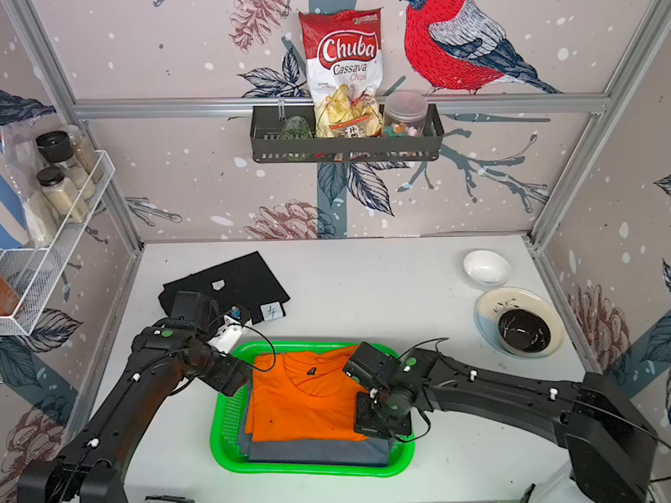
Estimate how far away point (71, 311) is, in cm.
97.3
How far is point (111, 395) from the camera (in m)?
0.504
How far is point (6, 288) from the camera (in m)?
0.653
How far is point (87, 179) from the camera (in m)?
0.843
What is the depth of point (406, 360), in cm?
63.1
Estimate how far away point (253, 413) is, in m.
0.870
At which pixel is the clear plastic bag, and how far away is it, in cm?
(23, 160), 71.7 cm
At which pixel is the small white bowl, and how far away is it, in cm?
(484, 267), 112.7 cm
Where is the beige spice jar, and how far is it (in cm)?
(67, 201), 78.4 cm
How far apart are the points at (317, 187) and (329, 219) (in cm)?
11.3
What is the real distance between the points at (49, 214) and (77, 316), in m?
0.316
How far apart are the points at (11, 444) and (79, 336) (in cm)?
28.1
